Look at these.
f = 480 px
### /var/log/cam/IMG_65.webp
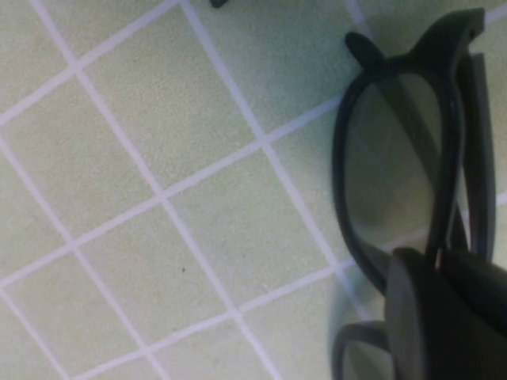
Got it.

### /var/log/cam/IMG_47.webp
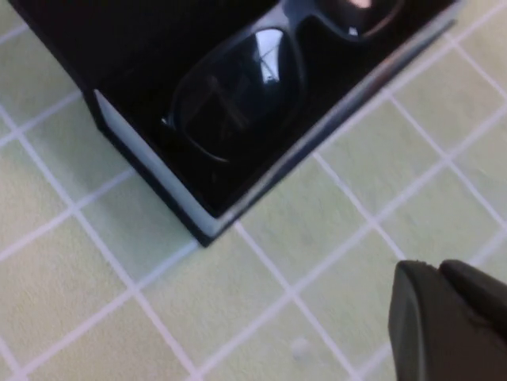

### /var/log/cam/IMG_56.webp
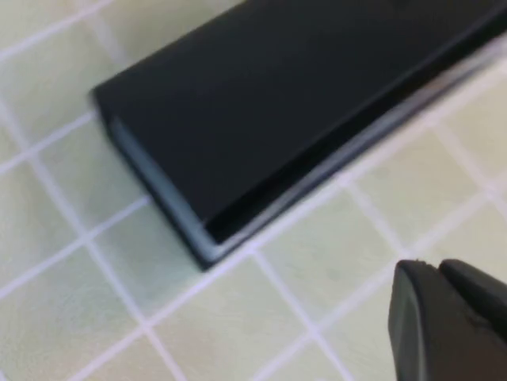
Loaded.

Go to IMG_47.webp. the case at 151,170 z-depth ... 18cm
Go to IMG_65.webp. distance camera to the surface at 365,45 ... 13cm
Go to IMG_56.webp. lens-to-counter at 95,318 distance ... 17cm
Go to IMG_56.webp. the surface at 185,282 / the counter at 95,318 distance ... 3cm
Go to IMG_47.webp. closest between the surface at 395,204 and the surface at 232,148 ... The surface at 232,148
